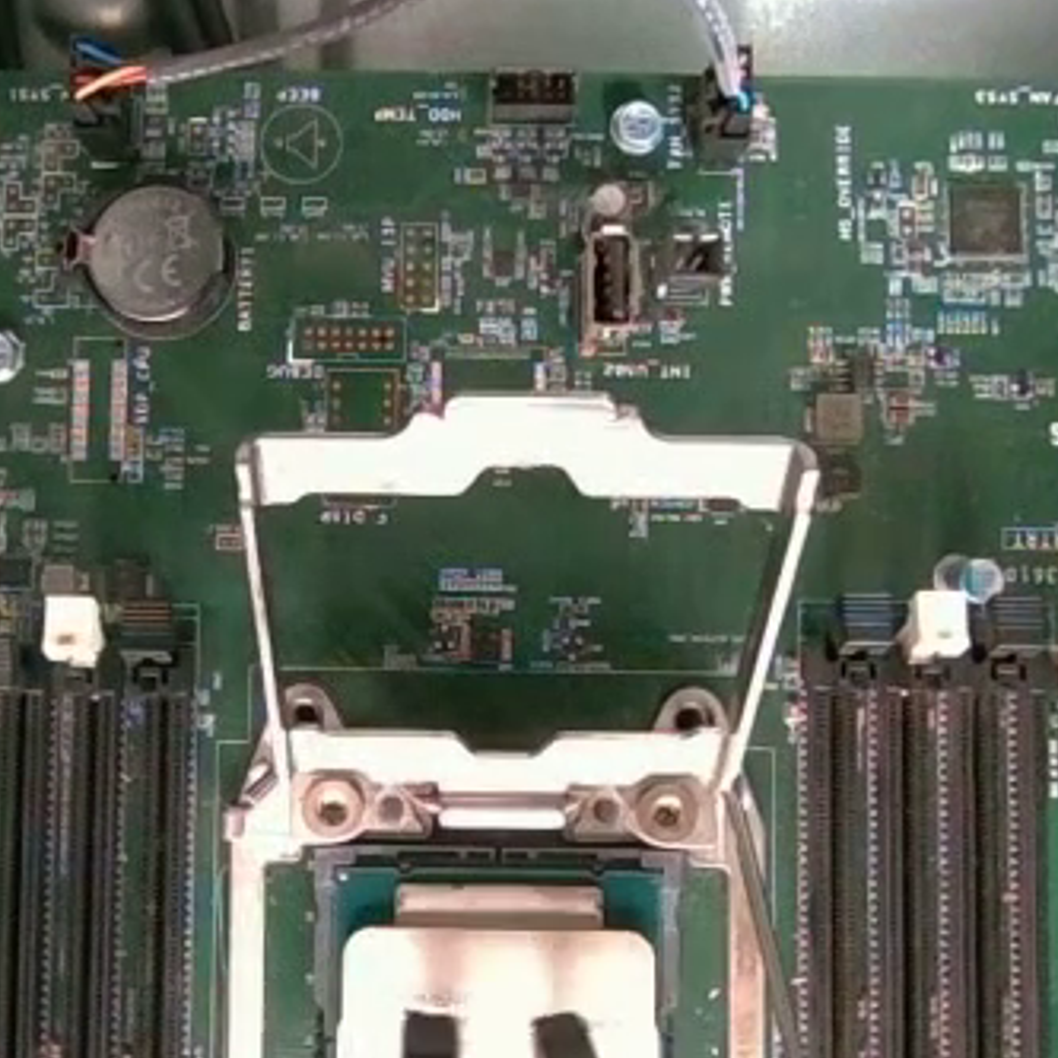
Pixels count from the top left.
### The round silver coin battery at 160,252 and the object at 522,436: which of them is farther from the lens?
the round silver coin battery

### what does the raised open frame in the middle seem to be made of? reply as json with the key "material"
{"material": "metal"}

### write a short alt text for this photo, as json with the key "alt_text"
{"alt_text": "top-down view of a green circuit board with an open metal socket frame, memory slots on both sides and a coin battery"}

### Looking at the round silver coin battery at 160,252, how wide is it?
2.1 centimeters

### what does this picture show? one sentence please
it's a close-up from above of a green computer motherboard, with a raised metal frame over the processor socket, memory slots on either side and a coin battery at the upper left.

